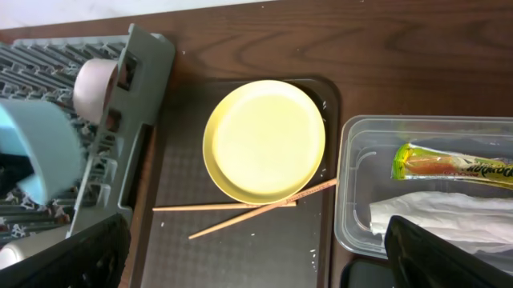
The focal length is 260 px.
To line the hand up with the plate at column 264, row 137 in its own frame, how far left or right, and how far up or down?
right: 14 mm / down: 85 mm
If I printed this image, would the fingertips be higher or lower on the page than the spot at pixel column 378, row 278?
higher
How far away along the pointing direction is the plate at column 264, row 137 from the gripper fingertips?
291 mm
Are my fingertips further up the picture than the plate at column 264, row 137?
no
